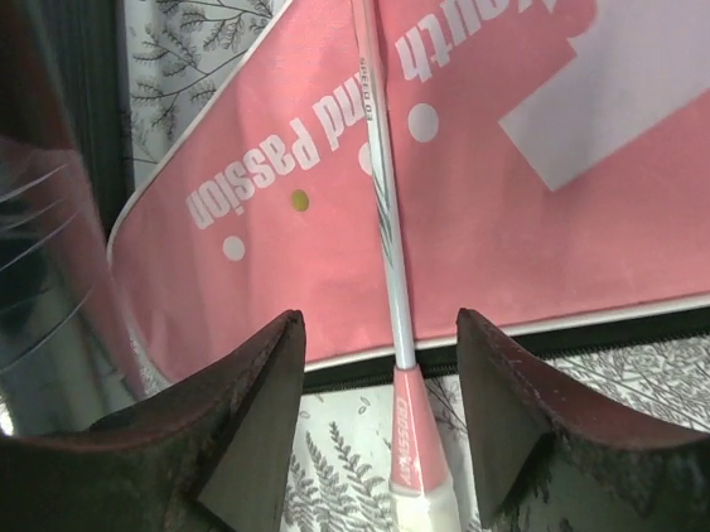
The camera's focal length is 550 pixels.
Q: After a 2.5 cm push forward along its pointing axis, is the end effector still shy of the thin shaft located at (x=381, y=199)?
[A] No
[B] Yes
A: [B]
Q: Are the gripper fingertips closer than 20 cm to the badminton racket located at (x=416, y=439)?
[A] Yes
[B] No
A: [A]
